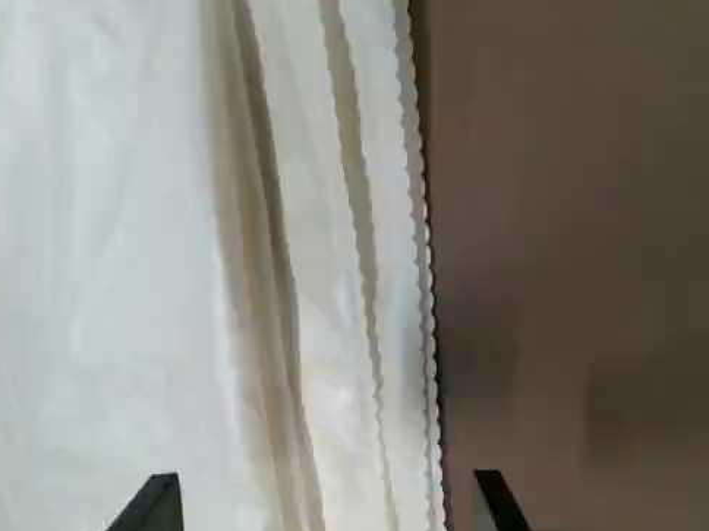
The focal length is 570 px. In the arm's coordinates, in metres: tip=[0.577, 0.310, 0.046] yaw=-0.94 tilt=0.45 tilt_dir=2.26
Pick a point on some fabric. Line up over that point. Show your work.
Fabric: pixel (160, 258)
Going straight down, the gripper lands at: (392, 426)
Error right in the image ≈ -0.097 m
Error up in the image ≈ 0.055 m
Image right, in the arm's axes = (cos(yaw), sin(yaw)) = (cos(-0.94), sin(-0.94)) = (0.590, -0.808)
Image up, in the arm's axes = (-sin(yaw), cos(yaw)) = (0.808, 0.590)
Move = error right × image right + error up × image up = -0.097 × (0.590, -0.808) + 0.055 × (0.808, 0.590) = (-0.013, 0.111) m
Target = tip + move = (0.577, 0.310) + (-0.013, 0.111) = (0.564, 0.421) m
Length of the move = √((-0.013)² + 0.111²) = 0.112 m
Lined up already (within 0.02 m)? 0.112 ≥ 0.02, so no
